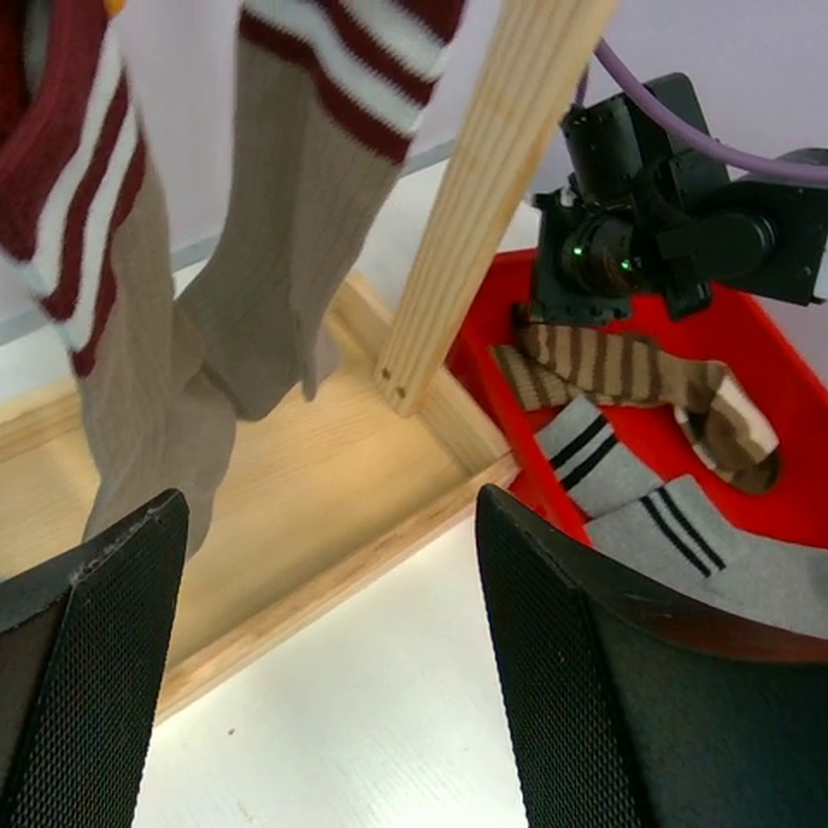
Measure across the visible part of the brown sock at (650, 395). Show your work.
Physical span ≈ 23.2 cm
Edge pixels: (520, 347), (777, 443)
Span in the image = sqrt((777 - 520)^2 + (443 - 347)^2) = 274 px
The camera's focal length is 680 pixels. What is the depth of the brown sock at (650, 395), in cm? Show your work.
Depth = focal length * physical span / span in the image = 680 * 23.2 / 274 = 57.6 cm
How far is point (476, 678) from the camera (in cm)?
47.0
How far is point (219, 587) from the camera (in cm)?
47.2
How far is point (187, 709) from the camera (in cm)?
43.2
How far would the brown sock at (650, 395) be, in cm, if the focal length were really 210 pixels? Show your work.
Depth = focal length * physical span / span in the image = 210 * 23.2 / 274 = 17.8 cm
